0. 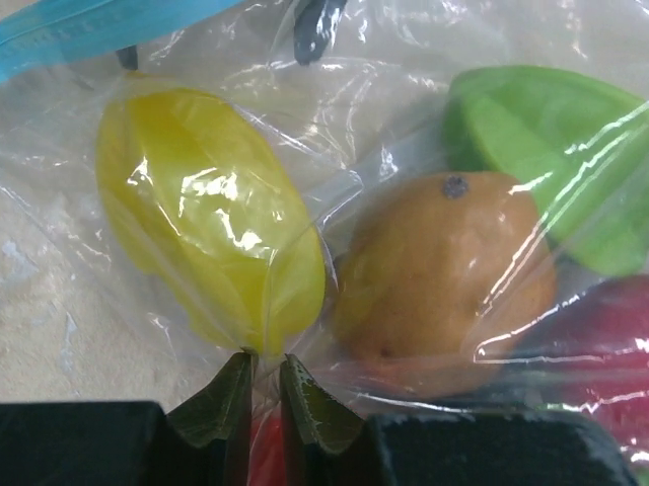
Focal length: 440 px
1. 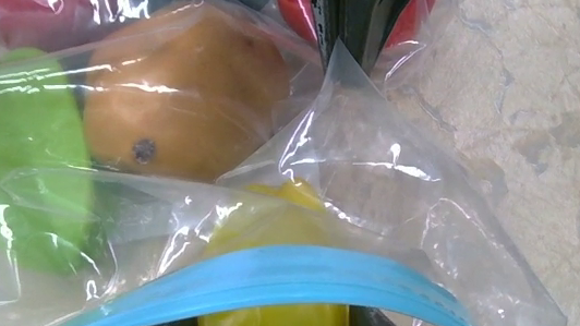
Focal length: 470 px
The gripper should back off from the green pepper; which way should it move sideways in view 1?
right

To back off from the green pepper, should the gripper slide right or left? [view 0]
left

